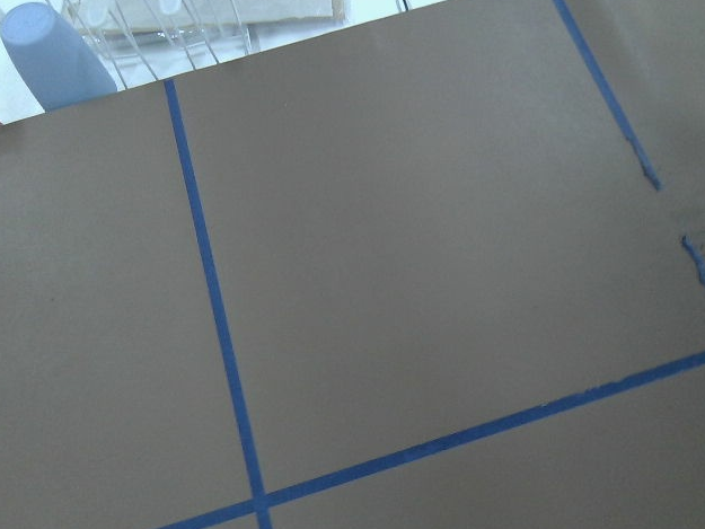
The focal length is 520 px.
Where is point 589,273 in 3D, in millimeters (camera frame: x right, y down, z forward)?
(204, 8, 452)

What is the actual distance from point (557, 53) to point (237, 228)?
355mm

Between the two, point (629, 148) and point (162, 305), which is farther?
point (629, 148)

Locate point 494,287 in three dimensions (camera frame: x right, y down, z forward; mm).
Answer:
(122, 19, 450)

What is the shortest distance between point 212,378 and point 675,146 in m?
0.46

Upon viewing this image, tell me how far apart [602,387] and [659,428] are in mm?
52

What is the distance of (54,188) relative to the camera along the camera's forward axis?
0.49 m

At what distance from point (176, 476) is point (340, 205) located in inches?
10.32

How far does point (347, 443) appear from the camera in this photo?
0.42 m

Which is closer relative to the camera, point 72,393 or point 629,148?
point 72,393

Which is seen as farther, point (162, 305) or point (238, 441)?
point (162, 305)

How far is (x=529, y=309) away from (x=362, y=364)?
0.487 feet

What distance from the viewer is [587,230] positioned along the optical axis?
463 mm

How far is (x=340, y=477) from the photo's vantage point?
16.11 inches

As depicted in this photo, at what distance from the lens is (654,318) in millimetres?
440

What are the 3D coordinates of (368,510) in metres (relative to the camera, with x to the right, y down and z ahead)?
(0.012, 0.189, 0.402)

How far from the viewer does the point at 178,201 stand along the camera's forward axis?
480 millimetres

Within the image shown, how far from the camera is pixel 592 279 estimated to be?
0.45 metres

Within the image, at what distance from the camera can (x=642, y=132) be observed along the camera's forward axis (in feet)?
1.61

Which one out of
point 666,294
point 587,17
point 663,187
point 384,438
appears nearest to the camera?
point 384,438

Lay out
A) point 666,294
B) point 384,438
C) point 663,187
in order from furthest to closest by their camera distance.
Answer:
point 663,187, point 666,294, point 384,438

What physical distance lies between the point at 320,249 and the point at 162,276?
14.0cm

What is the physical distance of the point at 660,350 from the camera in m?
0.43
